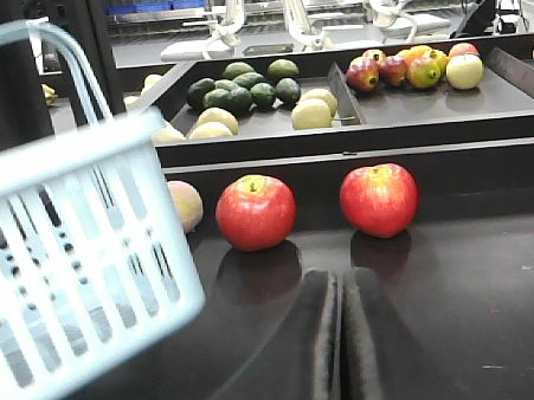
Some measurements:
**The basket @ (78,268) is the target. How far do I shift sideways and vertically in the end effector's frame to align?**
Move the gripper 175 mm to the left and 141 mm down.

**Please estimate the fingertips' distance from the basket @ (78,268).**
It measures 342 mm.

